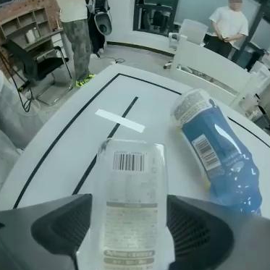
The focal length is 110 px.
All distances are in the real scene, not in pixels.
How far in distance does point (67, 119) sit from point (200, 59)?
1.668ft

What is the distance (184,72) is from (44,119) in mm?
1513

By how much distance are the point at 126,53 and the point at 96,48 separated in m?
0.655

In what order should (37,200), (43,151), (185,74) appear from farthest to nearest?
(185,74)
(43,151)
(37,200)

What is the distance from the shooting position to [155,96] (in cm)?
22.9

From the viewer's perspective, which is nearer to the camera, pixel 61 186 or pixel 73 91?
pixel 61 186

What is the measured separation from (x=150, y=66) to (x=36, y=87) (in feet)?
6.872

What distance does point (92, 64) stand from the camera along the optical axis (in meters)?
1.836

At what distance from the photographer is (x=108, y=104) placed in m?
0.210

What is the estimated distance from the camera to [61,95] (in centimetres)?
131.2

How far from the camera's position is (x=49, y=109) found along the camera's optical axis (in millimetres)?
1202

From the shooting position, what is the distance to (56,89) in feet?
4.624

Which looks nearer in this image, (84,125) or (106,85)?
(84,125)

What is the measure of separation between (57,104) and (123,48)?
2144 mm

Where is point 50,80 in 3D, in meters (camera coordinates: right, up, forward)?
(-1.471, 0.987, 1.526)

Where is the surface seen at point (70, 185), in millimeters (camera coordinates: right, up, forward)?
(-91, -70, 129)

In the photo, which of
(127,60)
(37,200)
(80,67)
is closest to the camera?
(37,200)

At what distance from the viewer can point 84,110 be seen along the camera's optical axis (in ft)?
0.649

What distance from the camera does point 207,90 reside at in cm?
43.7

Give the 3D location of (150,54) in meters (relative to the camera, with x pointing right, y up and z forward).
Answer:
(0.351, 1.826, 2.185)

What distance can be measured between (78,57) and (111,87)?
1.294 m

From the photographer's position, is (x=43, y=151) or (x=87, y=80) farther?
(x=87, y=80)

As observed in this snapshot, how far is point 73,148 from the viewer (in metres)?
0.157
